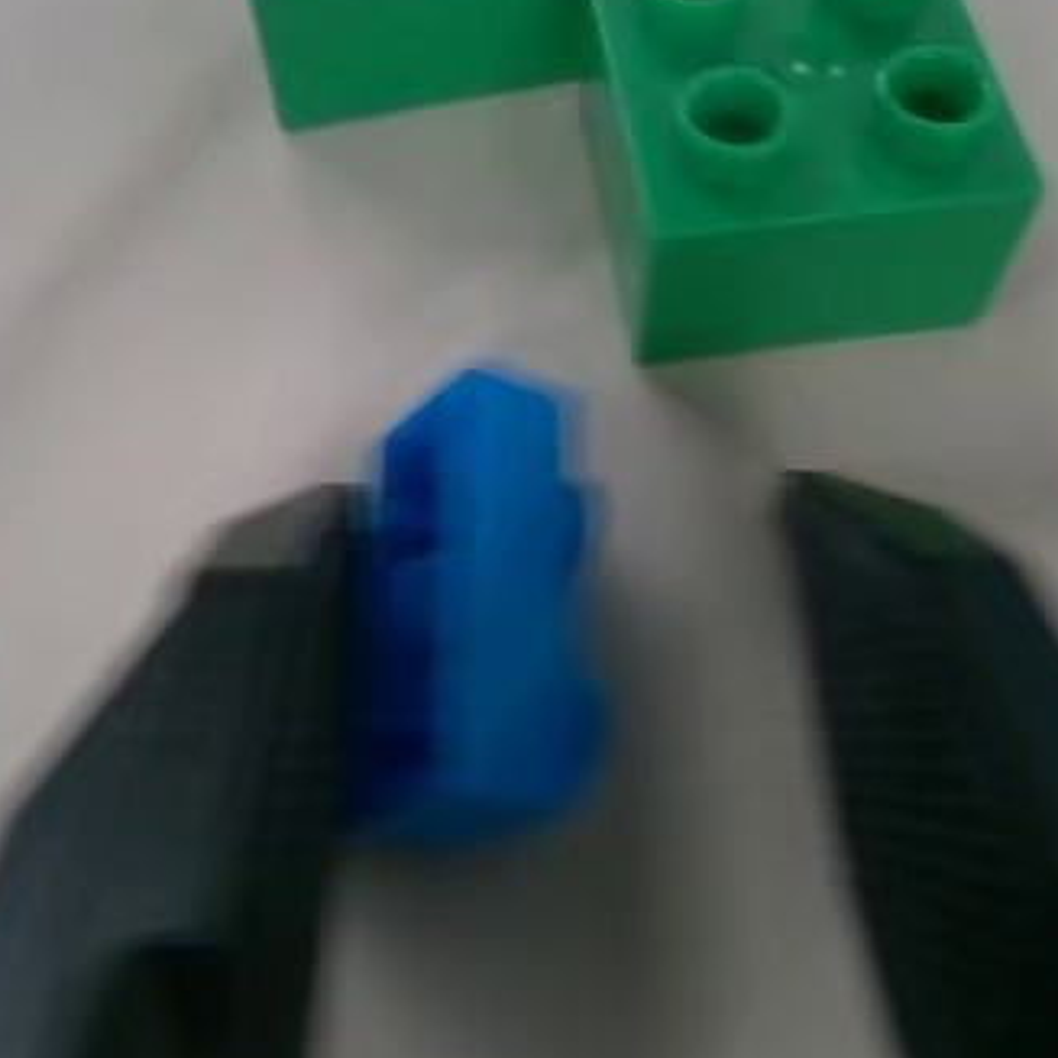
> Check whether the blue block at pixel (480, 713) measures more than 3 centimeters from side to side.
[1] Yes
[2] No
2
